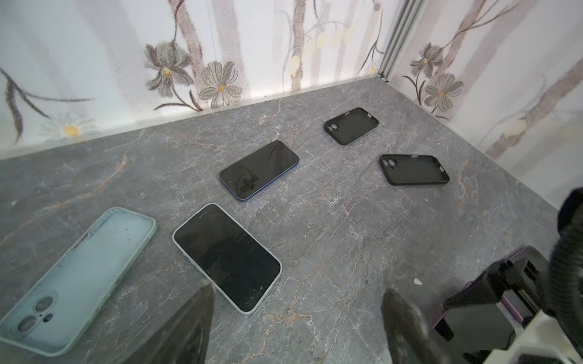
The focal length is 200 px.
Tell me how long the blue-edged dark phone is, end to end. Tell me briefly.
close to 14.3 cm
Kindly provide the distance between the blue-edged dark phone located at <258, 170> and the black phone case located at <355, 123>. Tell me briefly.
The distance is about 28.4 cm.
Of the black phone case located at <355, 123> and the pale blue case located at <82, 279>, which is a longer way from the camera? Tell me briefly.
It's the black phone case.
